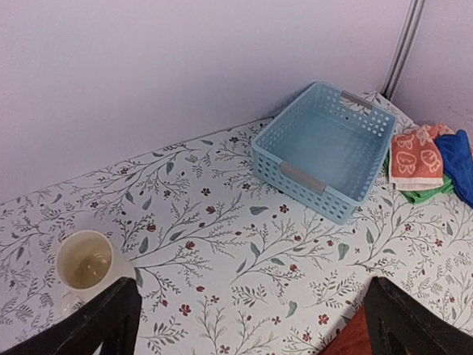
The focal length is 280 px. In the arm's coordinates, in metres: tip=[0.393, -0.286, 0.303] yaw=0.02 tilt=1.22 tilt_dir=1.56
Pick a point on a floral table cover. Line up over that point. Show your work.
Floral table cover: at (244, 272)
Spot straight below the gripper: (236, 351)
Offset right in the image ~ 0.009 m
Offset up in the image ~ 0.121 m
Image right, in the arm's axes = (cos(yaw), sin(yaw)) = (cos(0.02), sin(0.02)) = (1.000, 0.020)
Image up, in the arm's axes = (-sin(yaw), cos(yaw)) = (-0.020, 1.000)
Move = offset right * image right + offset up * image up = 0.009 * (1.000, 0.020) + 0.121 * (-0.020, 1.000) = (0.007, 0.121) m
Goal = tip + move = (0.393, -0.286) + (0.007, 0.121) = (0.400, -0.165) m
Distance to move = sqrt(0.007**2 + 0.121**2) = 0.121 m
Already lined up (within 0.02 m)? 0.121 >= 0.02, so no
